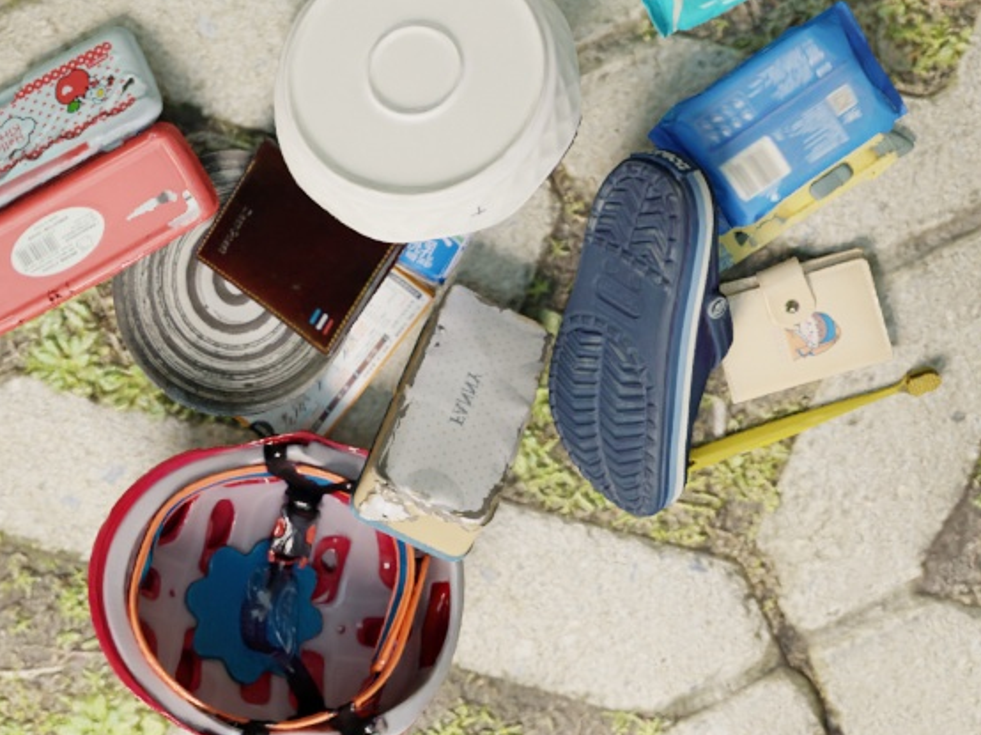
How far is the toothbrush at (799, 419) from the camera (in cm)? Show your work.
Edges: (688, 462), (941, 374)
Actual size across the view ≈ 18.5 cm
Size in the image = √((941 − 688)² + (462 − 374)²) = 268 px
Focal length ≈ 1620 px
Distance = focal length × actual size ÷ size in the image = 1620 × 18.5 ÷ 268 = 111.8 cm
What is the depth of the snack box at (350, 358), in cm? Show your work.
Edges: (419, 281), (267, 435)
Actual size across the view ≈ 14.9 cm
Size in the image = √((419 − 267)² + (435 − 281)²) = 216 px
Distance = focal length × actual size ÷ size in the image = 1620 × 14.9 ÷ 216 = 111.8 cm
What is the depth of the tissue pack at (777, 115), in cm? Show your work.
Edges: (654, 145), (853, 14)
Actual size across the view ≈ 15.9 cm
Size in the image = √((853 − 654)² + (145 − 14)²) = 238 px
Distance = focal length × actual size ÷ size in the image = 1620 × 15.9 ÷ 238 = 108.2 cm
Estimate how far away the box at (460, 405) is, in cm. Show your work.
Edges: (506, 309), (406, 543)
Actual size across the view ≈ 16.6 cm
Size in the image = √((506 − 406)² + (543 − 309)²) = 254 px
Distance = focal length × actual size ÷ size in the image = 1620 × 16.6 ÷ 254 = 105.9 cm
